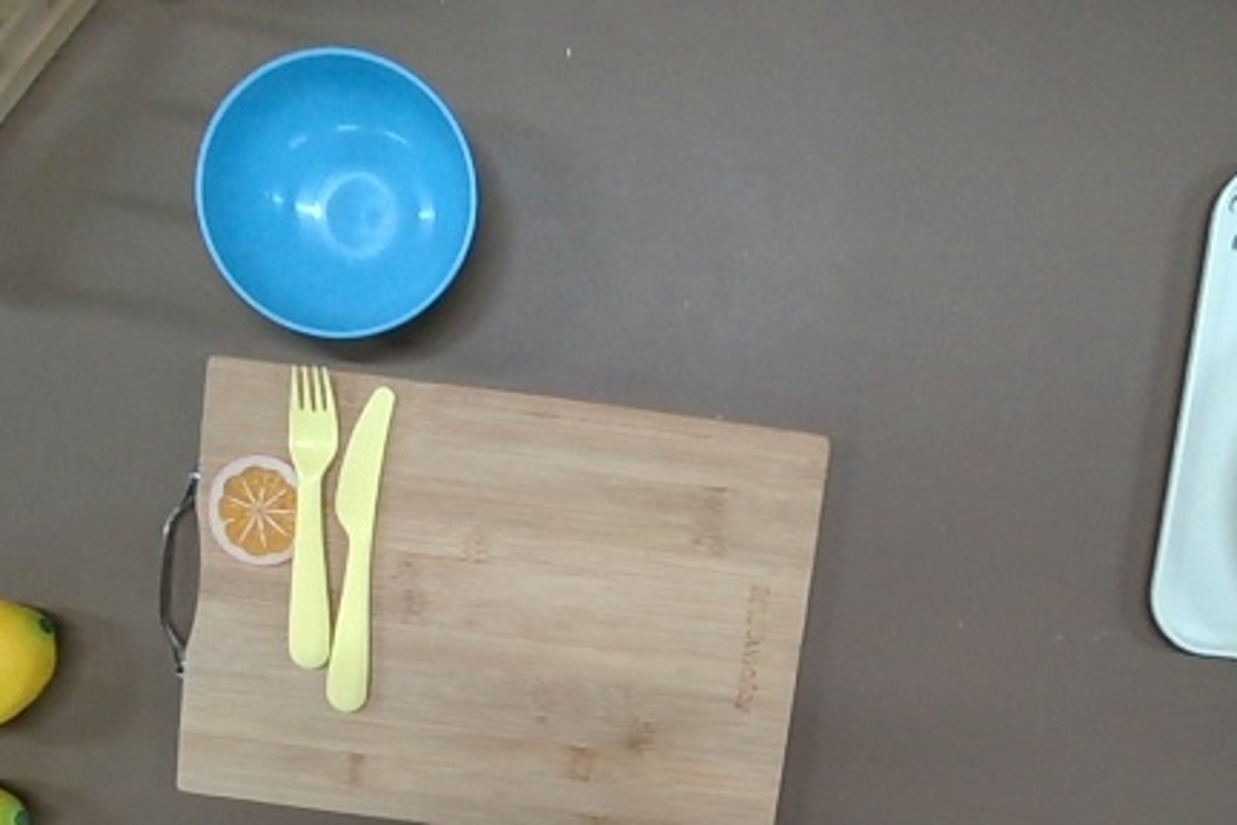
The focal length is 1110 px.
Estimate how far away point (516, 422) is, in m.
0.58
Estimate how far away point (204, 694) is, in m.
0.60
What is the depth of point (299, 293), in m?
0.56
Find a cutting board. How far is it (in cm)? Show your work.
Position in the image: (591, 568)
Edge pixels: (198, 570), (800, 651)
Span in the image = √((800 − 198)² + (651 − 570)²) = 607 px
Physical span ≈ 32.5 cm
Distance from the camera = focal length × physical span ÷ span in the image = 1110 × 32.5 ÷ 607 = 59.4 cm
